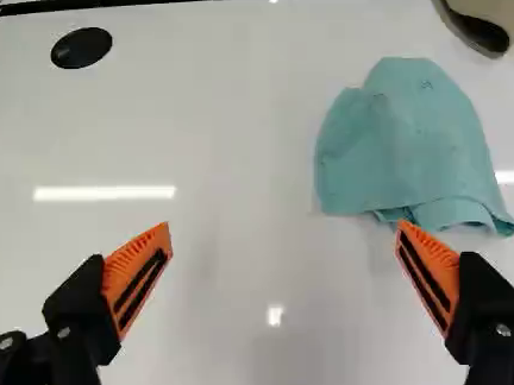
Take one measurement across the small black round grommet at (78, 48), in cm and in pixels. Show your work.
True size ≈ 8.7 cm
Opposite edges: (51, 58), (111, 38)
Size in pixels = √((111 − 51)² + (58 − 38)²) = 63 px
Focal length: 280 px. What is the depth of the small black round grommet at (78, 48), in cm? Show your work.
Depth = focal length × true size ÷ size in pixels = 280 × 8.7 ÷ 63 = 38.7 cm
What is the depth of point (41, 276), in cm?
25.7
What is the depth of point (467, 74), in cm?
35.9
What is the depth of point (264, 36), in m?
0.406
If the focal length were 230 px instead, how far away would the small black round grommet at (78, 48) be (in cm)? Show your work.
Depth = focal length × true size ÷ size in pixels = 230 × 8.7 ÷ 63 = 31.8 cm
